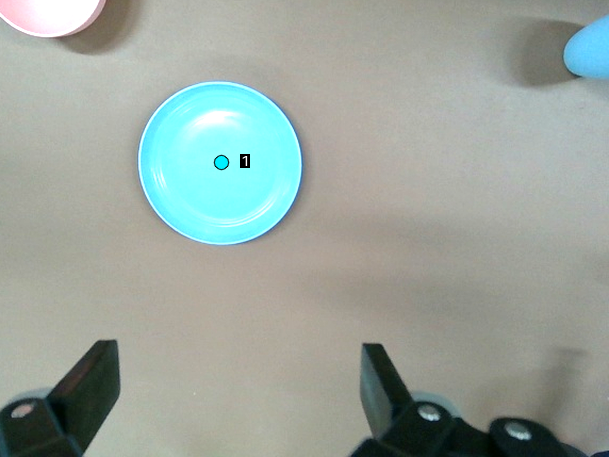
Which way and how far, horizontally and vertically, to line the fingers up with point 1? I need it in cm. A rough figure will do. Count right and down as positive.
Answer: [-5, -7]
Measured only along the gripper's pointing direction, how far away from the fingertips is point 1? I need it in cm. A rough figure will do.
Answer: 37
